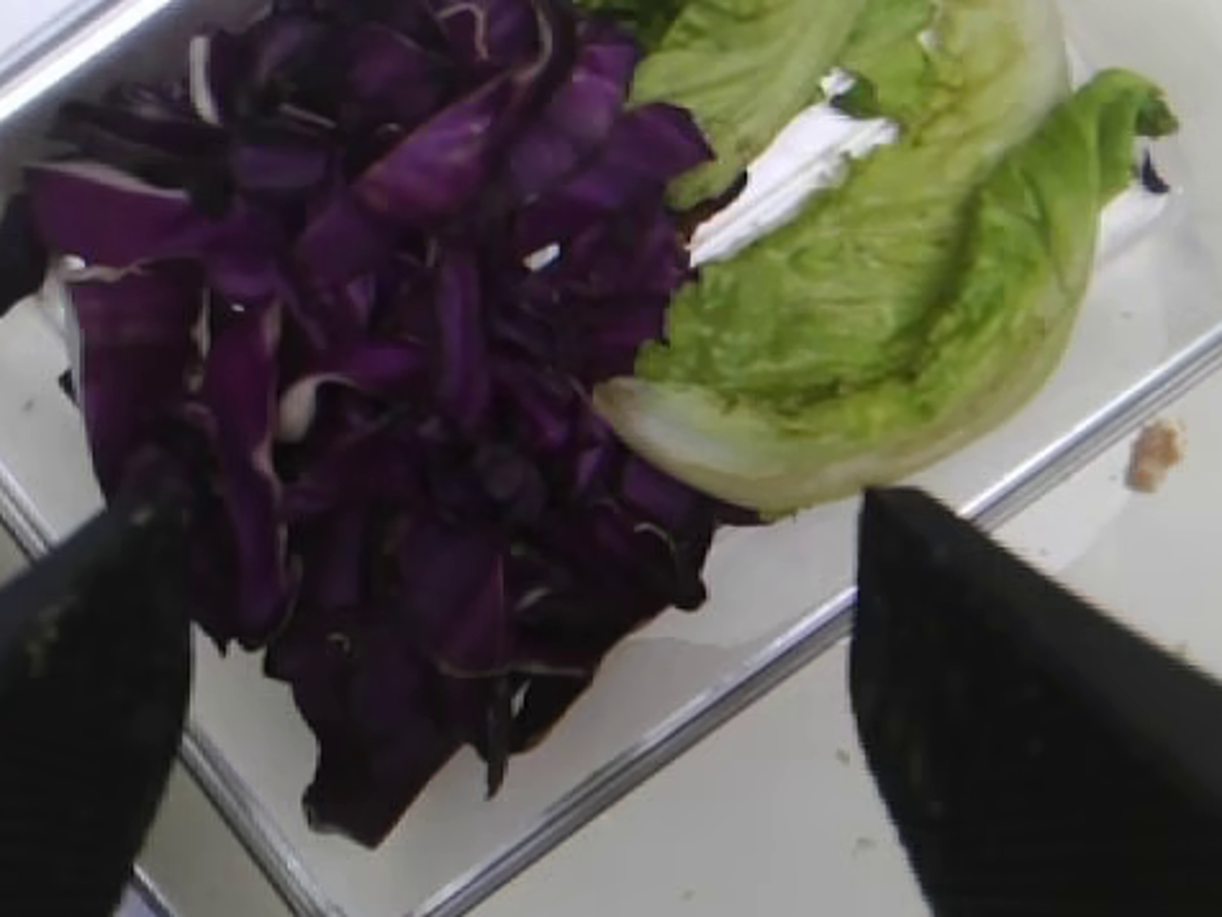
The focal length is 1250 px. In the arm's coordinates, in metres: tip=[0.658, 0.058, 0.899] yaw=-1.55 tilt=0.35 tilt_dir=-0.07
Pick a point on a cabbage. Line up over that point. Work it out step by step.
Cabbage: at (381, 350)
Going straight down, the gripper lands at: (499, 453)
Gap right in the picture ≈ -0.019 m
Gap up in the picture ≈ 0.016 m
Picture right, in the arm's axes = (cos(yaw), sin(yaw)) = (cos(-1.55), sin(-1.55)) = (0.021, -1.000)
Picture up, in the arm's axes = (-sin(yaw), cos(yaw)) = (1.000, 0.021)
Move = gap right * picture right + gap up * picture up = -0.019 * (0.021, -1.000) + 0.016 * (1.000, 0.021) = (0.016, 0.019) m
New position = tip + move = (0.658, 0.058) + (0.016, 0.019) = (0.674, 0.077) m
Length of the move = sqrt(0.016^2 + 0.019^2) = 0.025 m
Lined up before moving (within 0.02 m)? 0.025 >= 0.02, so no
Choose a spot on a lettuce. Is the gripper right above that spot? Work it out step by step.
Lettuce: at (845, 247)
Going straight down, the gripper lands at: (499, 453)
Gap right in the picture ≈ 0.059 m
Gap up in the picture ≈ 0.033 m
Picture right, in the arm's axes = (cos(yaw), sin(yaw)) = (cos(-1.55), sin(-1.55)) = (0.021, -1.000)
Picture up, in the arm's axes = (-sin(yaw), cos(yaw)) = (1.000, 0.021)
Move = gap right * picture right + gap up * picture up = 0.059 * (0.021, -1.000) + 0.033 * (1.000, 0.021) = (0.034, -0.058) m
New position = tip + move = (0.658, 0.058) + (0.034, -0.058) = (0.692, 0.000) m
Length of the move = sqrt(0.034^2 + (-0.058)^2) = 0.067 m
Lined up (within 0.02 m)? 0.067 >= 0.02, so no
